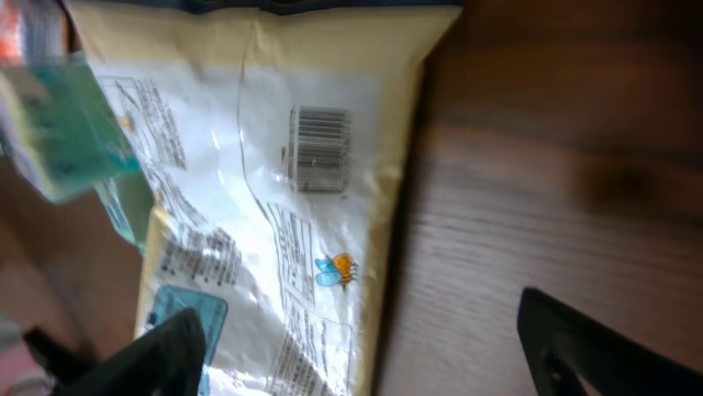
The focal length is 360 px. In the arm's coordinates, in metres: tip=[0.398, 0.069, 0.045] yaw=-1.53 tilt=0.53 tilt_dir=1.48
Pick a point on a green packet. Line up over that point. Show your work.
Green packet: pixel (67, 146)
Spot straight below the gripper: (422, 240)
Offset right in the picture ≈ -0.119 m
Offset up in the picture ≈ 0.036 m
Picture right, in the arm's axes = (cos(yaw), sin(yaw)) = (cos(-1.53), sin(-1.53)) = (0.041, -0.999)
Picture up, in the arm's axes = (-sin(yaw), cos(yaw)) = (0.999, 0.041)
Move = offset right * picture right + offset up * picture up = -0.119 * (0.041, -0.999) + 0.036 * (0.999, 0.041) = (0.031, 0.120) m
Goal = tip + move = (0.398, 0.069) + (0.031, 0.120) = (0.429, 0.189) m
Distance to move = sqrt(0.031^2 + 0.120^2) = 0.124 m
Already lined up (within 0.02 m)? 0.124 >= 0.02, so no
